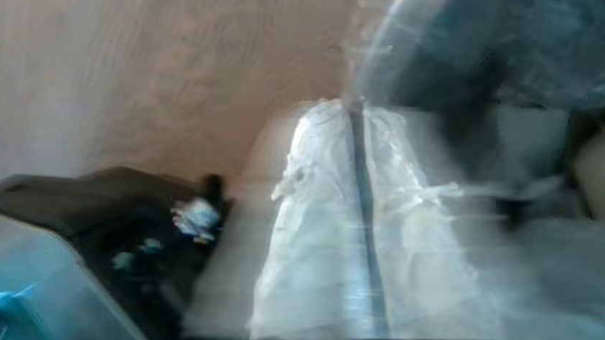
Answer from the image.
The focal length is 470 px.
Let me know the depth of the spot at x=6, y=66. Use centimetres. 69.0
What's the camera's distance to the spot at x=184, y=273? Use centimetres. 33.1
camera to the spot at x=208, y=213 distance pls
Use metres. 0.346
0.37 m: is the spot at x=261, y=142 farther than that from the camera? Yes.
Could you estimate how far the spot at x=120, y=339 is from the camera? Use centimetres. 30.2
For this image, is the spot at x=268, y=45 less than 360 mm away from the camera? No.
